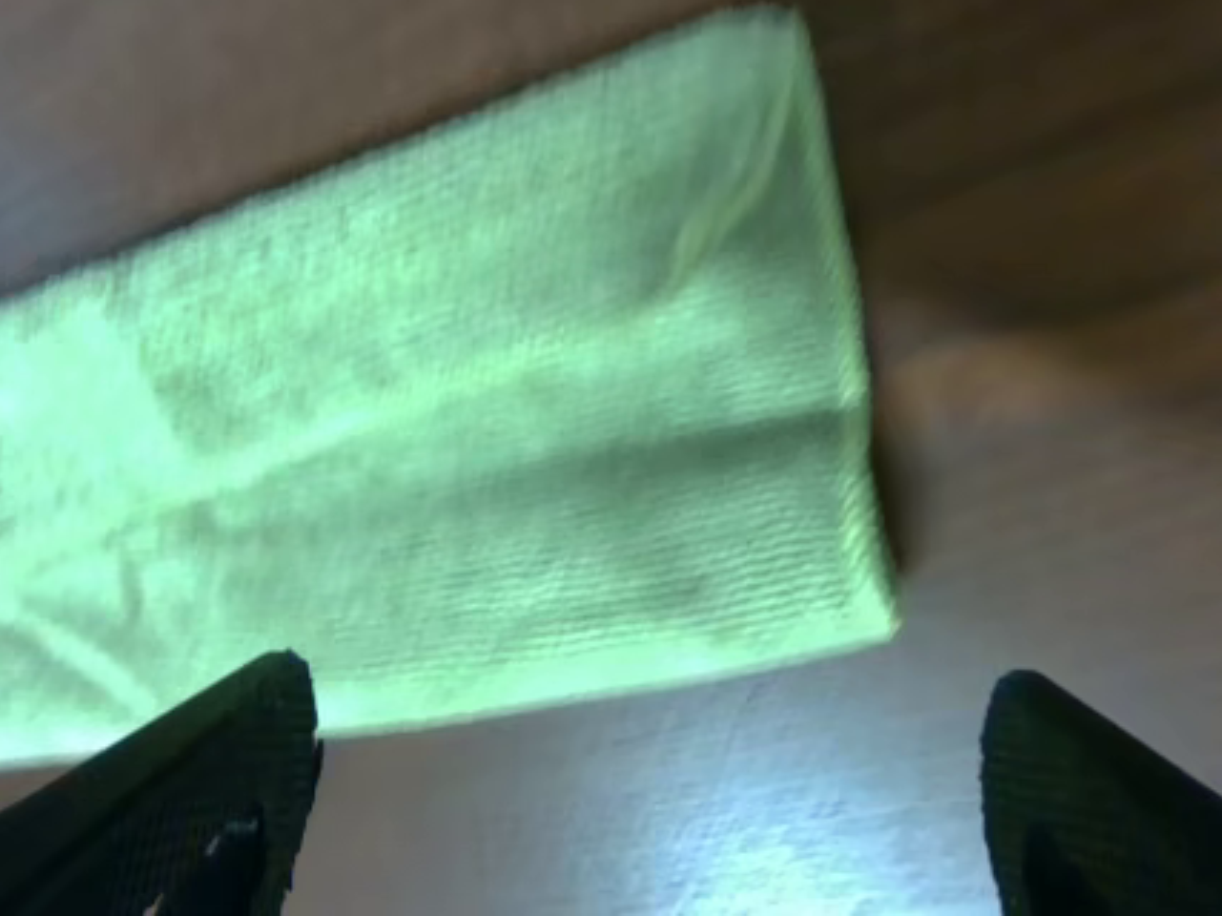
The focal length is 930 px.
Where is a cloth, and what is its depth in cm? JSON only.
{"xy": [422, 430], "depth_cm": 20.1}
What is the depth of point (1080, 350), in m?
0.159
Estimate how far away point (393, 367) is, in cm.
19.8
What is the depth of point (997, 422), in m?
0.164
